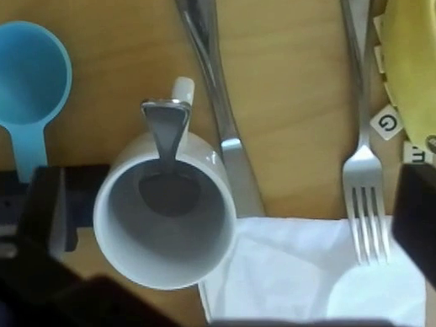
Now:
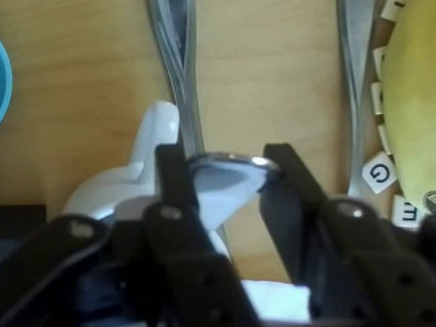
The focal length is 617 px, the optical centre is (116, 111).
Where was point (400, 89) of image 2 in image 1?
[395, 51]
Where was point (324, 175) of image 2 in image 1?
[339, 128]
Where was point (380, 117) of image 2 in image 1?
[384, 75]
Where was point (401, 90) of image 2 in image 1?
[396, 51]
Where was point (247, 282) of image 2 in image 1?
[274, 220]
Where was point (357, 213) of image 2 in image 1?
on the gripper
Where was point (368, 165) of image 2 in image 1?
[376, 117]
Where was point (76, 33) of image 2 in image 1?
[121, 27]
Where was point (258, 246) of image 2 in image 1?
[287, 190]
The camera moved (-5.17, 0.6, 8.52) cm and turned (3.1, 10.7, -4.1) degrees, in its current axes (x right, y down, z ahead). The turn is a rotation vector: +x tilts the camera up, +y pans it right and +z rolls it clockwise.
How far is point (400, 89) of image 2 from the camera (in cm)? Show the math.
Same point in image 1: (395, 51)
Lens distortion: small
Corrected for the turn = (395, 51) rotated by (-3.1, -10.7, 4.1) degrees = (267, 102)
Parallax in x = 267 - 400 = -133 px
Pixels from centre = 267 - 116 = 151 px
Depth = (focal length · move right - pixels from centre · move ahead) / parallax = (617 · (-5.17) - 151 · 8.52) / (-133) = (-3189.89 - 1286.52) / (-133) = -4476.41 / (-133) = 33.7 cm
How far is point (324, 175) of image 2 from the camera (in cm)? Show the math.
Same point in image 1: (339, 128)
Lens distortion: small
Corrected for the turn = (339, 128) rotated by (-3.1, -10.7, 4.1) degrees = (213, 171)
Parallax in x = 213 - 324 = -111 px
Pixels from centre = 213 - 116 = 97 px
Depth = (focal length · move right - pixels from centre · move ahead) / parallax = (617 · (-5.17) - 97 · 8.52) / (-111) = (-3189.89 - 826.44) / (-111) = -4016.33 / (-111) = 36.2 cm
